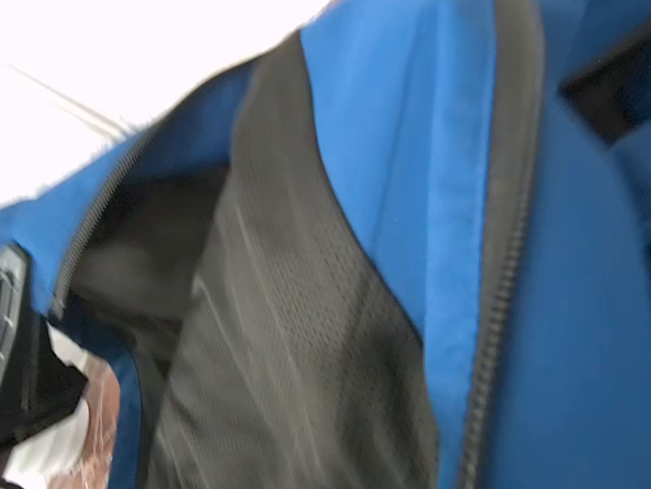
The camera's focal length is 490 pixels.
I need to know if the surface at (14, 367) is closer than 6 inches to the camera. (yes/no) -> no
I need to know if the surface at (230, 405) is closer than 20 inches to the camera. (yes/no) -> yes
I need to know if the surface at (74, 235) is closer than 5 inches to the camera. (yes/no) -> no
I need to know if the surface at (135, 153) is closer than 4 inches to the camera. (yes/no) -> no
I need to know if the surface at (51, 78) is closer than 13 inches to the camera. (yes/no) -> no
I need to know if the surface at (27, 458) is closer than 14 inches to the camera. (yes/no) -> no
